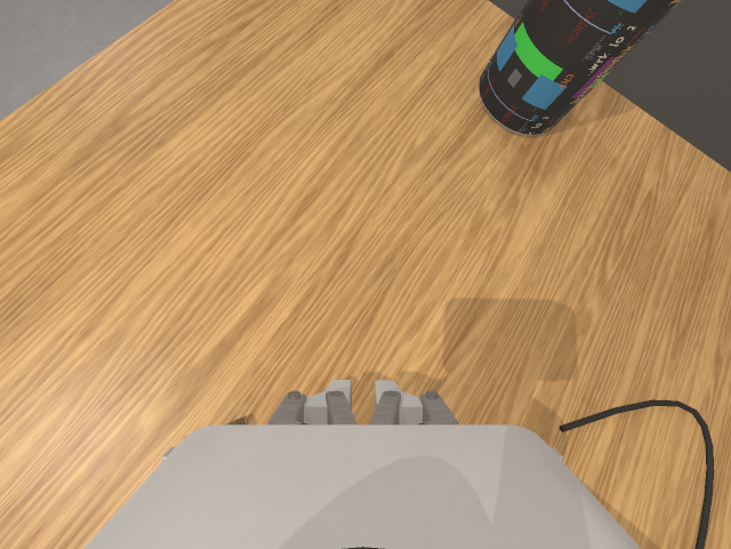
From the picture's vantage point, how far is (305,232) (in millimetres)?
213

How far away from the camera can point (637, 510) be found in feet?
0.673

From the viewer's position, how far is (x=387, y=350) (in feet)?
0.666

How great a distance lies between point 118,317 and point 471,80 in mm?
273

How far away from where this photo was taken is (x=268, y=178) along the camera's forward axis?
219 millimetres

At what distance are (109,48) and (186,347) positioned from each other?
18.7 centimetres

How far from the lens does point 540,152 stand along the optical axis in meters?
0.266

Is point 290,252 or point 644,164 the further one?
point 644,164

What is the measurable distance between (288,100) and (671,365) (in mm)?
297

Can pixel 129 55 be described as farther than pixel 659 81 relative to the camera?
No

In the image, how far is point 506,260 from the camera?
0.770ft

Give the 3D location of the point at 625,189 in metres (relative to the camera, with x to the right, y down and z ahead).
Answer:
(0.191, -0.062, 0.273)

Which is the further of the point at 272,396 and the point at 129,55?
the point at 129,55

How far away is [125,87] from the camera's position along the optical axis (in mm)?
217

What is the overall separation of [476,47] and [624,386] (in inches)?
10.18

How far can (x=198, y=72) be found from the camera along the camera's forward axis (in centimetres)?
23.0

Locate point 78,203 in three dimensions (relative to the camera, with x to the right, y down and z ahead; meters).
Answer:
(-0.149, -0.037, 0.193)
